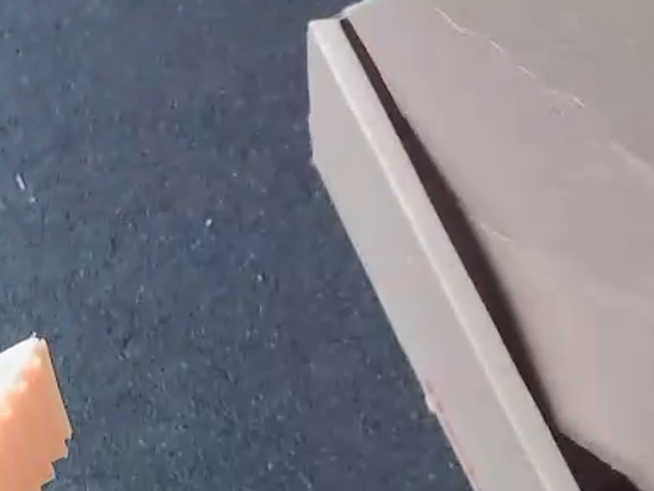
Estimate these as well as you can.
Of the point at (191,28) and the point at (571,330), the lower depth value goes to the point at (571,330).
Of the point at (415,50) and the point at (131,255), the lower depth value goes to the point at (415,50).
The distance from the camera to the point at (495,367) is 17.0 cm.
